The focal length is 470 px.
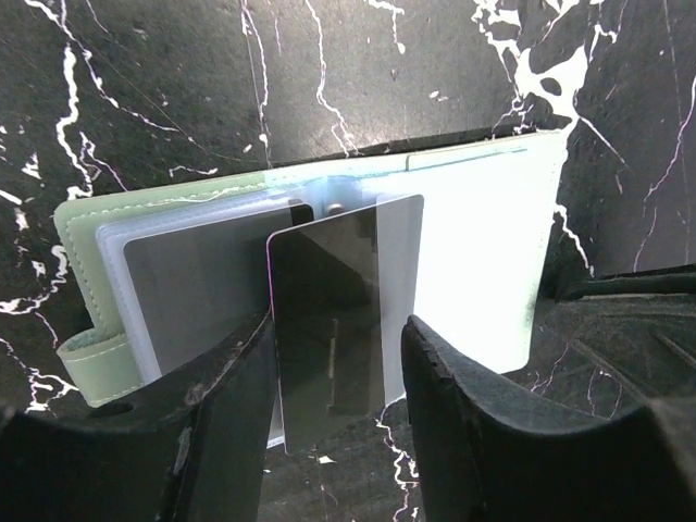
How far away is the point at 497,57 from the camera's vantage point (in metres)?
0.146

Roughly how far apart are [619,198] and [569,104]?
0.164 feet

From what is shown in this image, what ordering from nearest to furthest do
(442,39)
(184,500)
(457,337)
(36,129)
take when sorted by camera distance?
1. (184,500)
2. (36,129)
3. (442,39)
4. (457,337)

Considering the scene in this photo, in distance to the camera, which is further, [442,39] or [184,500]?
[442,39]

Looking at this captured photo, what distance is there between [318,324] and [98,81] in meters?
0.089

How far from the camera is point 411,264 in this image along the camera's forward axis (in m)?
0.154

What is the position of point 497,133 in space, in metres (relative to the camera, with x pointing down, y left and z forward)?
(-0.043, -0.050, 0.158)

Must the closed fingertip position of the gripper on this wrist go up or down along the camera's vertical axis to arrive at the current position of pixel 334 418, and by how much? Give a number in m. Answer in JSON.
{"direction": "down", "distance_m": 0.037}

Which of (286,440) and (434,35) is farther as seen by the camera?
(286,440)

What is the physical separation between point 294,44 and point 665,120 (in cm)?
14.3

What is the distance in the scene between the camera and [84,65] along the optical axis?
116mm

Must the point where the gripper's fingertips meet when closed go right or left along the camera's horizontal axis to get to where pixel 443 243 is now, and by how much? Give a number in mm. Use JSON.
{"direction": "right", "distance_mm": 37}

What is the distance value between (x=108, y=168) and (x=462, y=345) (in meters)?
0.143

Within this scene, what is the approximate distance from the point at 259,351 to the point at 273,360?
0.067ft

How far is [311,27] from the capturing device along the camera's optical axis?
127 mm

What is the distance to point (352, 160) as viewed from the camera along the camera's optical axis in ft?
0.479

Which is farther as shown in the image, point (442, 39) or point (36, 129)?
point (442, 39)

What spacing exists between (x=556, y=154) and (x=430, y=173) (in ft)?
0.168

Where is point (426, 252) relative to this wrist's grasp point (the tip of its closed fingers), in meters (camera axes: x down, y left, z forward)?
(-0.022, -0.031, 0.017)

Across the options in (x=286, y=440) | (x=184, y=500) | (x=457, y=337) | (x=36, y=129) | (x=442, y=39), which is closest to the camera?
(x=184, y=500)

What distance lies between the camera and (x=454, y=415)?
3.00 inches

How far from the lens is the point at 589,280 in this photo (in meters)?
0.193

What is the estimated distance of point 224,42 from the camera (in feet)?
0.402

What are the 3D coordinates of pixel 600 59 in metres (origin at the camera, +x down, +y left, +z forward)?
(-0.068, -0.085, 0.157)

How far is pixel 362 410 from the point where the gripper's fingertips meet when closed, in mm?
44

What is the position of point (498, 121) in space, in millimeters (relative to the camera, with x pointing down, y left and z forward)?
(-46, -50, 156)

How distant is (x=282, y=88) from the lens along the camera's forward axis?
13.2 cm
